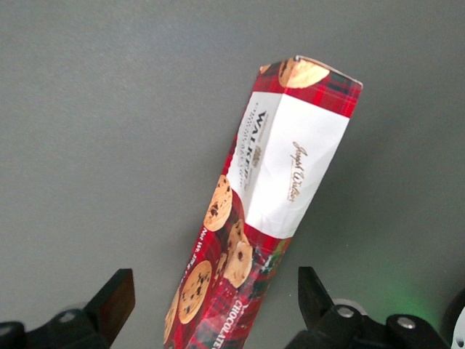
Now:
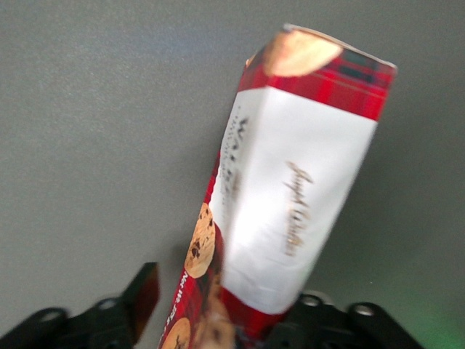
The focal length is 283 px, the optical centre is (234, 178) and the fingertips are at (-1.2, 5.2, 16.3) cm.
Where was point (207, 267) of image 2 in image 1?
[224, 222]
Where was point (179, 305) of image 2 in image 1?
[198, 253]
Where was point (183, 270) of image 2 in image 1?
[202, 227]
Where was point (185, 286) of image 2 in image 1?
[205, 239]
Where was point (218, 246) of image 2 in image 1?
[235, 205]
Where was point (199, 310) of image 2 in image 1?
[219, 251]
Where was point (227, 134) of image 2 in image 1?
[245, 123]
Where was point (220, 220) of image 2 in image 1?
[237, 186]
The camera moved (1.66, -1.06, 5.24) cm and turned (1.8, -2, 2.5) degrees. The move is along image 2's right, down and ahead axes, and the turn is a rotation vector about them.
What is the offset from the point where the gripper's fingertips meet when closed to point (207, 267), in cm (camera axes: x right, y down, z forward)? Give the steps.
Same point in image 1: (224, 222)
Lens distortion: small
With the camera's turn undone = (224, 222) rotated by (-1.8, 2, -2.5) degrees = (236, 231)
Shift in y = 231 - 267 = -36 px
Pixels from centre = 231 - 178 = 53 px
Depth = (focal length * move down - pixels from centre * move ahead) / shift = (283 * (-1.06) - 53 * 5.24) / (-36) = (-299.98 - 277.72) / (-36) = -577.7 / (-36) = 16.0 cm
Right of the camera = (x - centre x) * depth / focal length = (207 - 234) * 16.0 / 283 = -1.5 cm
Down from the camera = (y - centre y) * depth / focal length = (267 - 178) * 16.0 / 283 = 5.0 cm
From the fingertips = (right, down, depth) - fingertips = (-1.5, 5.0, 16.0) - (-1.2, 5.2, 16.3) = (-0.3, -0.2, -0.3) cm
Between the fingers? yes
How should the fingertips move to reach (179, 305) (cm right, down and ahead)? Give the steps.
Same point in image 1: (198, 253)
Lens distortion: small
With the camera's turn undone = (198, 253) rotated by (-1.8, 2, -2.5) degrees = (211, 264)
Shift in y = 264 - 305 = -41 px
Pixels from centre = 264 - 178 = 86 px
Depth = (focal length * move down - pixels from centre * move ahead) / shift = (283 * (-1.06) - 86 * 5.24) / (-41) = (-299.98 - 450.64) / (-41) = -750.62 / (-41) = 18.3 cm
Right of the camera = (x - centre x) * depth / focal length = (179 - 234) * 18.3 / 283 = -3.6 cm
Down from the camera = (y - centre y) * depth / focal length = (305 - 178) * 18.3 / 283 = 8.2 cm
From the fingertips = (right, down, depth) - fingertips = (-3.6, 8.2, 18.3) - (-1.2, 5.2, 16.3) = (-2.4, 3.0, 2.0) cm
Between the fingers? no
